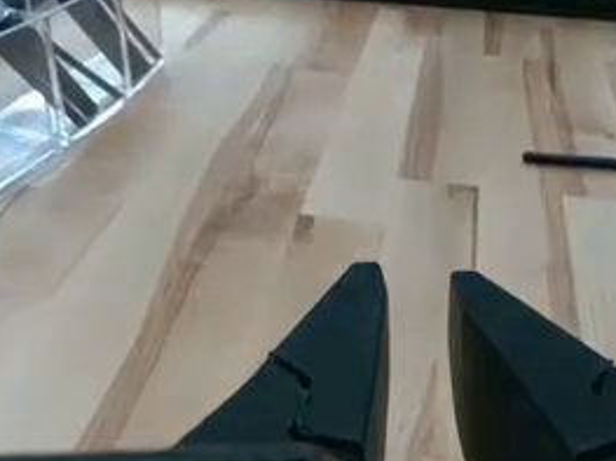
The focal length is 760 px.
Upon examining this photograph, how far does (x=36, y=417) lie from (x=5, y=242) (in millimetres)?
112

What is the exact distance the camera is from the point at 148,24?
0.567 meters

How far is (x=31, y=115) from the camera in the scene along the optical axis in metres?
0.429

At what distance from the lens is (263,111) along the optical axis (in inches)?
18.48

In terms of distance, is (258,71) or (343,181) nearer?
(343,181)

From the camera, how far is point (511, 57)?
53.5 cm

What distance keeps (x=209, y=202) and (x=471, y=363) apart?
1.002 ft

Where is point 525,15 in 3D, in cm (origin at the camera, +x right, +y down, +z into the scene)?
(18.1, -17.9, 60.8)

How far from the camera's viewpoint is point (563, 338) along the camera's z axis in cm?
8.2

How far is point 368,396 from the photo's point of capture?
70mm

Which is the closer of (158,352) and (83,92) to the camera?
(158,352)

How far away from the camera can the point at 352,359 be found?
77 millimetres

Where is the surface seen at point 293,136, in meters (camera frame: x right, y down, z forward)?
(-0.008, -0.055, 0.441)

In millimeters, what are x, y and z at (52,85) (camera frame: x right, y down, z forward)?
(-140, -81, 422)

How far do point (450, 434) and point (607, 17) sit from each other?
0.459 m

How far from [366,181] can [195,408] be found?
168mm

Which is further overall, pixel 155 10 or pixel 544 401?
pixel 155 10

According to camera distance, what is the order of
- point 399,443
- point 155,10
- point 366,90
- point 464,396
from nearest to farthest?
1. point 464,396
2. point 399,443
3. point 366,90
4. point 155,10

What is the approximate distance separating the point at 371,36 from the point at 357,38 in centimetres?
1.2

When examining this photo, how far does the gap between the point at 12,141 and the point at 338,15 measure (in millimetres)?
290

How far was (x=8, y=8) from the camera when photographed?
0.402 metres

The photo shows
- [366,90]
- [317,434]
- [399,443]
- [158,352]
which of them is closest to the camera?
[317,434]

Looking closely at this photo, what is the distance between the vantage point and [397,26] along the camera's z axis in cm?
58.2
